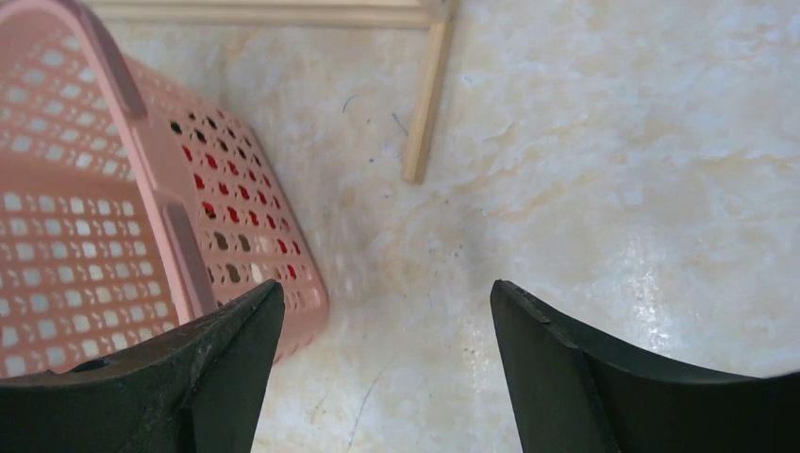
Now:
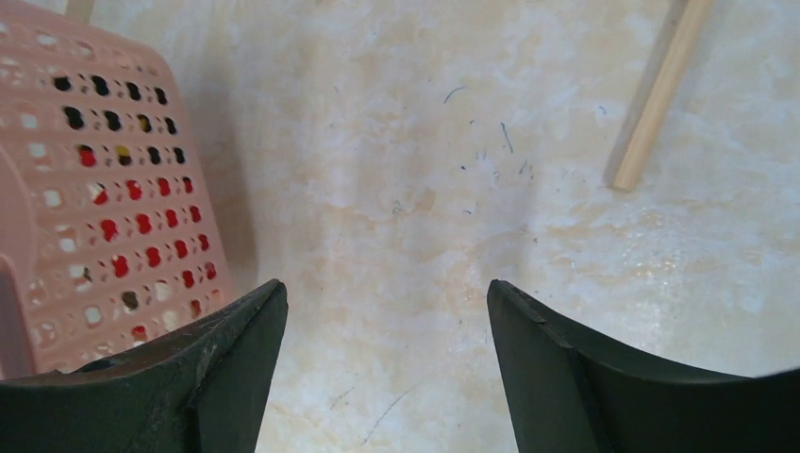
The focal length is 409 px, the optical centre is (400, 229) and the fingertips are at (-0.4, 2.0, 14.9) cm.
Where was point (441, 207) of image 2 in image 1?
[363, 198]
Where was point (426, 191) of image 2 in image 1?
[346, 189]
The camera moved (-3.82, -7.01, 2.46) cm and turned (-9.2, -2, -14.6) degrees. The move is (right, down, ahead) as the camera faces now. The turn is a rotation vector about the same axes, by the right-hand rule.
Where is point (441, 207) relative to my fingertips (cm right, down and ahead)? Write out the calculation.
Match in image 1: (363, 198)
Lens distortion: small
Corrected for the turn = (363, 198) rotated by (9.2, 2, 14.6) degrees = (394, 125)
Disparity in y = 125 − 207 = -82 px
Pixels from centre = 125 − 229 = -104 px
Depth = (focal length × move down − pixels from centre × move ahead) ÷ disparity = (409 × (-7.01) − (-104) × 2.46) ÷ (-82) = (-2867.09 − (-255.84)) ÷ (-82) = -2611.25 ÷ (-82) = 31.8 cm
Right of the camera = (x − centre x) × depth ÷ focal length = (441 − 400) × 31.8 ÷ 409 = 3.2 cm
Down from the camera = (y − centre y) × depth ÷ focal length = (207 − 229) × 31.8 ÷ 409 = -1.7 cm
From the fingertips = (right, down, depth) − fingertips = (3.2, -1.7, 31.8) − (-0.4, 2.0, 14.9) = (3.6, -3.7, 16.9) cm
Between the fingers? no
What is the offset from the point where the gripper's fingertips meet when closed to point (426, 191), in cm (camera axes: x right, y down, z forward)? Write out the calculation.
Match in image 1: (346, 189)
Lens distortion: small
Corrected for the turn = (346, 189) rotated by (9.2, 2, 14.6) degrees = (379, 111)
Disparity in y = 111 − 191 = -80 px
Pixels from centre = 111 − 229 = -118 px
Depth = (focal length × move down − pixels from centre × move ahead) ÷ disparity = (409 × (-7.01) − (-118) × 2.46) ÷ (-80) = (-2867.09 − (-290.28)) ÷ (-80) = -2576.81 ÷ (-80) = 32.2 cm
Right of the camera = (x − centre x) × depth ÷ focal length = (426 − 400) × 32.2 ÷ 409 = 2.0 cm
Down from the camera = (y − centre y) × depth ÷ focal length = (191 − 229) × 32.2 ÷ 409 = -3.0 cm
From the fingertips = (right, down, depth) − fingertips = (2.0, -3.0, 32.2) − (-0.4, 2.0, 14.9) = (2.4, -5.0, 17.3) cm
Between the fingers? no
